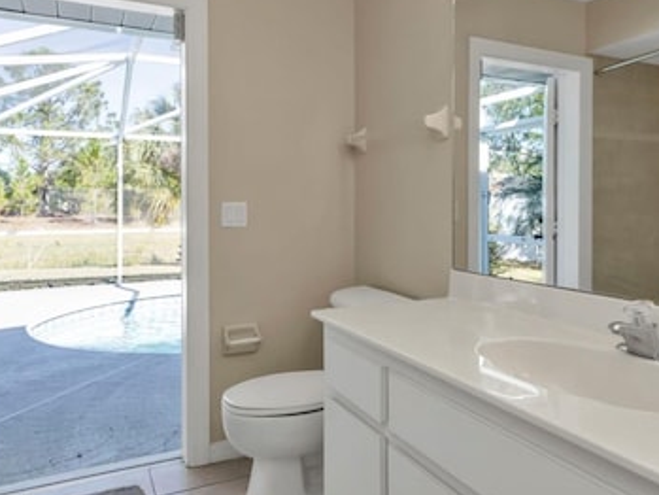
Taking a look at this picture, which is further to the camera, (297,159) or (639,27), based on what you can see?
(297,159)

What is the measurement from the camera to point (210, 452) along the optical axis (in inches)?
92.2

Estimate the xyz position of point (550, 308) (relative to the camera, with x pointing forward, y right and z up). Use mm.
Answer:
(1504, 665, -180)

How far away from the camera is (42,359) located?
4000 millimetres

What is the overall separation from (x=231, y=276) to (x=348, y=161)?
83 cm

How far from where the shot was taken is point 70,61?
4492mm

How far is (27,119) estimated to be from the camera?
441 centimetres

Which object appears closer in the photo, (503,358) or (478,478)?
(478,478)

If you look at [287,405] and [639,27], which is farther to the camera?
[287,405]

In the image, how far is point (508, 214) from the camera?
1694mm

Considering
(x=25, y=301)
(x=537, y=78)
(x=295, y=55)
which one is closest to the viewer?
(x=537, y=78)

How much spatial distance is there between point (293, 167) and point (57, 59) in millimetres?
3202

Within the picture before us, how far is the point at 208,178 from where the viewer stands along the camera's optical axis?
7.37ft

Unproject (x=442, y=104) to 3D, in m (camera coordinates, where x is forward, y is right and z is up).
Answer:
(1.93, 0.44, 0.56)

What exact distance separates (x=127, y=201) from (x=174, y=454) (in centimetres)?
348

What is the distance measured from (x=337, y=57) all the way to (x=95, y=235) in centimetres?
396

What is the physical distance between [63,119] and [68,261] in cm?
168

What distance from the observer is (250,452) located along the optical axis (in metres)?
1.91

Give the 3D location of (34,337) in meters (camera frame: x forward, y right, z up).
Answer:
(4.64, -2.68, -0.80)

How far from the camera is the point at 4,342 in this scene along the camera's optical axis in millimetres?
4404

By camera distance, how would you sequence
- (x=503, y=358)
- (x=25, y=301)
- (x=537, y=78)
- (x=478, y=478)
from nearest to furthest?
(x=478, y=478) → (x=503, y=358) → (x=537, y=78) → (x=25, y=301)

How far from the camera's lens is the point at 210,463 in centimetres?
234

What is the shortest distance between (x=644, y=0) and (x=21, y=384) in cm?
396
